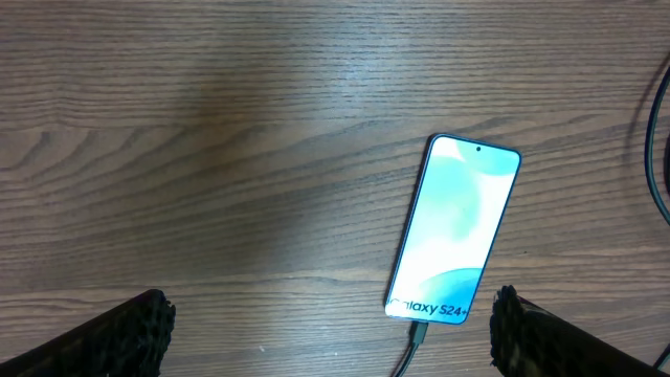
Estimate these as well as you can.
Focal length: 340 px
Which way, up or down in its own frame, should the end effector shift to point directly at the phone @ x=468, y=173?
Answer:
down
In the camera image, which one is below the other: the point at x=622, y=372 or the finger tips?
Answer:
the point at x=622, y=372
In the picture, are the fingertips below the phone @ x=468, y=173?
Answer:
yes
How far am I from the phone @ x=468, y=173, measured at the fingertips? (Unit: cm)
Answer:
roughly 20.2 cm
